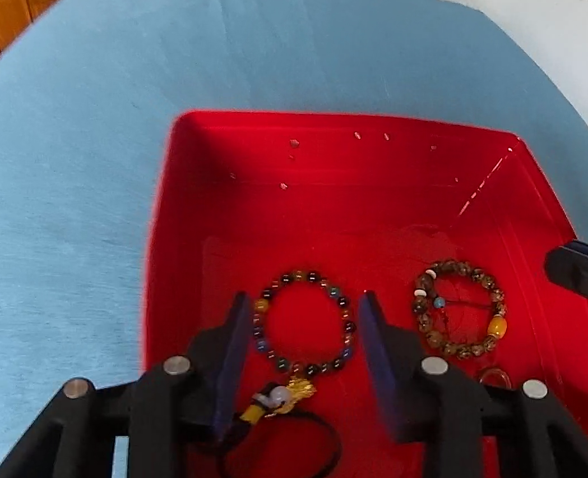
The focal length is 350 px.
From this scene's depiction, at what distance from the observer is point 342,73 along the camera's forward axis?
0.34m

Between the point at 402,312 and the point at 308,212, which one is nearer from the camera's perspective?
the point at 402,312

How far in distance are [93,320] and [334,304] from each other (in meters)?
0.15

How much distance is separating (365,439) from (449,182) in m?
0.20

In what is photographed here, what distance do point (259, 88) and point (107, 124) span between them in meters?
0.14

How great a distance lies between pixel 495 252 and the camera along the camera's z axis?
0.24 meters

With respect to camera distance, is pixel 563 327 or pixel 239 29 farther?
pixel 239 29

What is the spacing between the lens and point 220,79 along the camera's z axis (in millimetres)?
305

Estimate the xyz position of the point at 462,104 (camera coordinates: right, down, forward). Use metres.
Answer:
(0.198, -0.157, 0.349)

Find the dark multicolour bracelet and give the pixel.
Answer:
(304, 321)

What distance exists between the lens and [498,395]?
70mm

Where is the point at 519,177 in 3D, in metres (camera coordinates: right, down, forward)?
(0.171, -0.045, 0.218)

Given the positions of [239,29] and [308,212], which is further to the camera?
[239,29]

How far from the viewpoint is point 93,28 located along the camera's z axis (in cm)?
35.1

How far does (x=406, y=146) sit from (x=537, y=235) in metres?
0.12

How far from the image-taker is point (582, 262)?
0.12 metres

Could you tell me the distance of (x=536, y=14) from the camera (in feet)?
1.73

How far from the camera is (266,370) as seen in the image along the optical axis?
6.99 inches
